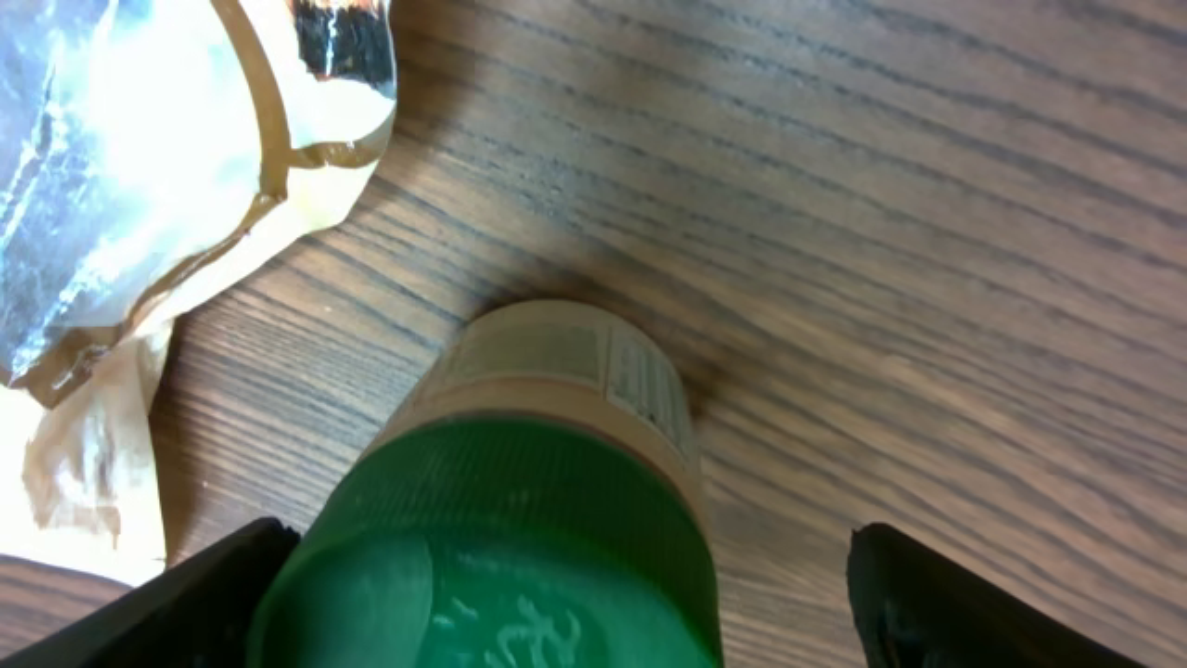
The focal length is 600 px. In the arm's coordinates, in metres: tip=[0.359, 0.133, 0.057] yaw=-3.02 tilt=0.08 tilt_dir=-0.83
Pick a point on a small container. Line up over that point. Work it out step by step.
Small container: at (505, 548)
Where the gripper would land: (587, 551)
Error right in the picture: about -0.009 m
Error up in the picture: about 0.016 m
Picture right, in the arm's axes = (cos(yaw), sin(yaw)) = (cos(-3.02), sin(-3.02)) = (-0.993, -0.121)
Picture up, in the arm's axes = (-sin(yaw), cos(yaw)) = (0.121, -0.993)
Move = error right * picture right + error up * picture up = -0.009 * (-0.993, -0.121) + 0.016 * (0.121, -0.993) = (0.011, -0.015) m
Target = tip + move = (0.359, 0.133) + (0.011, -0.015) = (0.370, 0.118) m
Distance to move = sqrt(0.011^2 + (-0.015)^2) = 0.019 m
Already lined up (within 0.02 m)? 0.019 < 0.02, so yes
